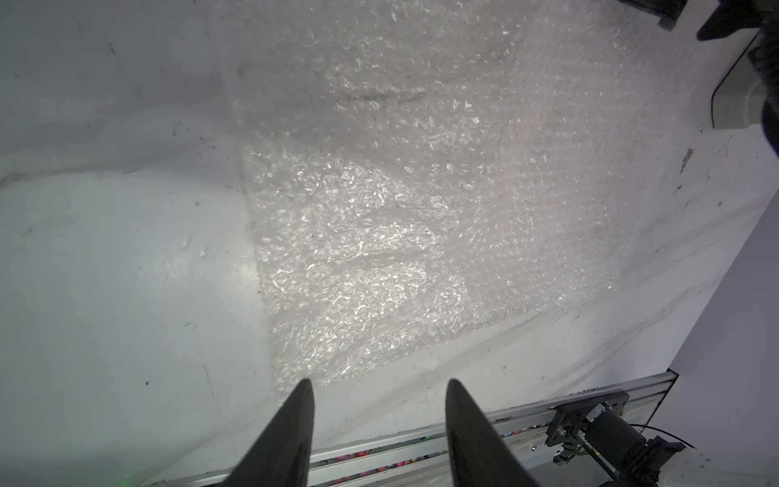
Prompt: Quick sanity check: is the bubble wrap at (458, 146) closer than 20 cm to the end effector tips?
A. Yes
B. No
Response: A

